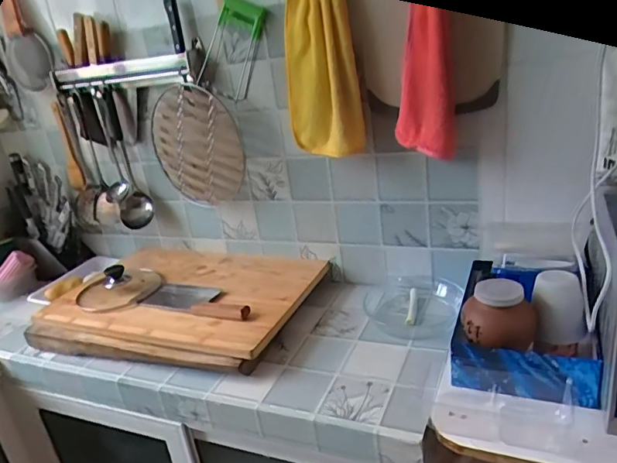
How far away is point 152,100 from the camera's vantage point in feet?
3.809

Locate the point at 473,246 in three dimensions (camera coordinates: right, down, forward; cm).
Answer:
(34.1, 3.1, 104.0)

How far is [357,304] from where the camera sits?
108.0 centimetres

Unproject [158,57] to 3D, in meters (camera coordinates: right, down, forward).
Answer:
(-0.328, -0.380, 1.099)

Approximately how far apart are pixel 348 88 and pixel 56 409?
0.899 meters

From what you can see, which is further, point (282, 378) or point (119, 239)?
point (119, 239)

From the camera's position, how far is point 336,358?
3.021ft

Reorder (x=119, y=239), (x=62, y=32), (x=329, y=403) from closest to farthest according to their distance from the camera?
(x=329, y=403) → (x=62, y=32) → (x=119, y=239)

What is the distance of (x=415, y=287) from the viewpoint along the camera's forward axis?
1.101 m

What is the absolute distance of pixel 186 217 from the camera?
4.156 feet

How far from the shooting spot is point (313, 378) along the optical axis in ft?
2.870

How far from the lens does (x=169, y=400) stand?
2.969ft

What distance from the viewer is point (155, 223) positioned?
1.321m

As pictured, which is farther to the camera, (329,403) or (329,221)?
(329,221)

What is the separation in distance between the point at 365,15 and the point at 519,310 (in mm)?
522

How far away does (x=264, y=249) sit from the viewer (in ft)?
4.036

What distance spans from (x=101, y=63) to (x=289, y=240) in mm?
599

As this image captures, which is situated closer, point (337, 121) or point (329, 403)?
point (329, 403)

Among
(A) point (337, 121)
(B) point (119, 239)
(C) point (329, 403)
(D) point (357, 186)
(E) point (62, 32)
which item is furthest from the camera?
(B) point (119, 239)

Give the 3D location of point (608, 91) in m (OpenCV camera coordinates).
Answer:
(0.468, -0.218, 0.785)

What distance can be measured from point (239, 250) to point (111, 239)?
1.343 feet

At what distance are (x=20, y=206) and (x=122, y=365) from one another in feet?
2.222

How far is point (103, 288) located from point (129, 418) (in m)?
0.304
